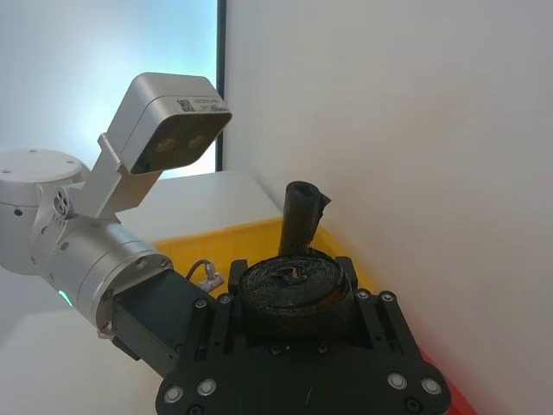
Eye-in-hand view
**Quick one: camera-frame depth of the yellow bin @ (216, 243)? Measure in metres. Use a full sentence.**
In camera coordinates, the yellow bin @ (216, 243) has a depth of 0.473 metres.

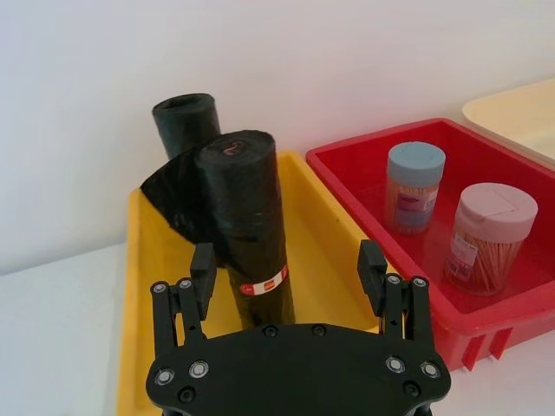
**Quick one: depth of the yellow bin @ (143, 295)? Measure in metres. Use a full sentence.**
In camera coordinates, the yellow bin @ (143, 295) has a depth of 0.251 metres.

